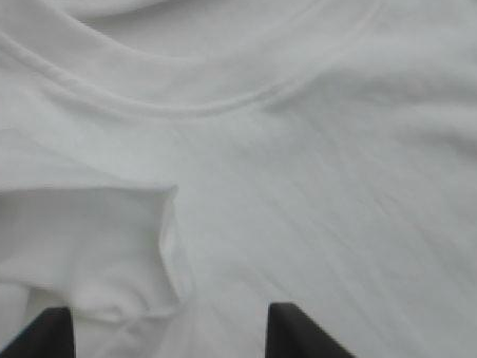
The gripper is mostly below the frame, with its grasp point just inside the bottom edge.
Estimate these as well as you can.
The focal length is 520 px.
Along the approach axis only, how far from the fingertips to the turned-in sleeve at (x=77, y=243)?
8.8 cm
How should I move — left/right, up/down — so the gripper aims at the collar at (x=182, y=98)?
Right by 0.6 cm, up by 3.6 cm
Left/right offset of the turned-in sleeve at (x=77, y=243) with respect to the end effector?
Left by 3.6 cm
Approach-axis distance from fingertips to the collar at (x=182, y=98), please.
11.9 cm
